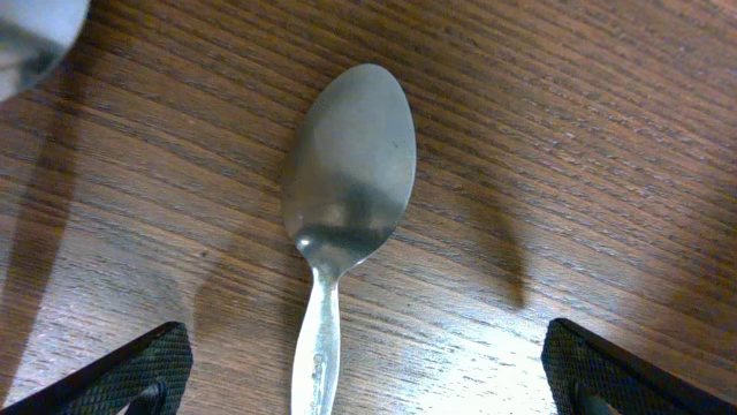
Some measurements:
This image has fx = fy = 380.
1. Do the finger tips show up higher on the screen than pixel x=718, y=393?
Yes.
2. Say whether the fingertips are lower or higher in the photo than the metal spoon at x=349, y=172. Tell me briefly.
The fingertips are lower in the photo.
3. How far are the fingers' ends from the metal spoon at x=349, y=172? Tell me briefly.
Close to 4.5cm.
